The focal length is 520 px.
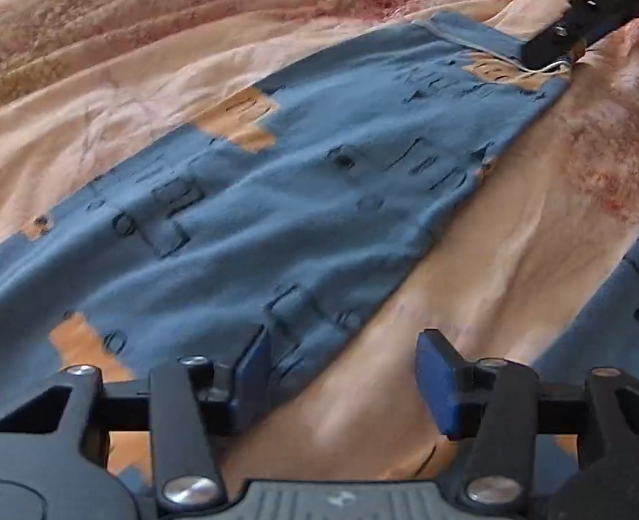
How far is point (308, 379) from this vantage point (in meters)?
0.165

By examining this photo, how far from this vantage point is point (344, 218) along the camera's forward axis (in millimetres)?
207

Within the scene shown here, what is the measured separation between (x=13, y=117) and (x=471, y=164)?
1.021 feet

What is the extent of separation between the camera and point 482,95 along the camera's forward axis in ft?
0.835

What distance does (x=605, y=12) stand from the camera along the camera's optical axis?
0.742ft

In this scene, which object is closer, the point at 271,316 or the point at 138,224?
the point at 271,316

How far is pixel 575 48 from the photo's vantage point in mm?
254

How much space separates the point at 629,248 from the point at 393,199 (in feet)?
0.345

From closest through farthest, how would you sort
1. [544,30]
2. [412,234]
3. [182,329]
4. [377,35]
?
[182,329]
[412,234]
[544,30]
[377,35]

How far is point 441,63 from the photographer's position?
0.289 metres

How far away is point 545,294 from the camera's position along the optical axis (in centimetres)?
18.6

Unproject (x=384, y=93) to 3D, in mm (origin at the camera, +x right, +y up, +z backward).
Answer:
(35, 90, -270)

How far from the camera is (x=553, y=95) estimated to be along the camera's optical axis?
9.73 inches

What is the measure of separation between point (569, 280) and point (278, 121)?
168 mm

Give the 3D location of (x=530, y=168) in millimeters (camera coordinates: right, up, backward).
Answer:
(95, 40, -217)

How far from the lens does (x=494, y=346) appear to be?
17.4 centimetres

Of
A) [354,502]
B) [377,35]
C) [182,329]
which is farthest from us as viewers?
[377,35]

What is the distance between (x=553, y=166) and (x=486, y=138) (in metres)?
0.035

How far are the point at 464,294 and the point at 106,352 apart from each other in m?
0.133

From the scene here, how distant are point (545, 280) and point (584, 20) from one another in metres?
0.160

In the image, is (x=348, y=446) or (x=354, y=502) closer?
(x=354, y=502)

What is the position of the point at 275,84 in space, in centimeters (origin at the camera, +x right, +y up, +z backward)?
(-2.7, 10.6, -30.2)

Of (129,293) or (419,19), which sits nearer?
(129,293)
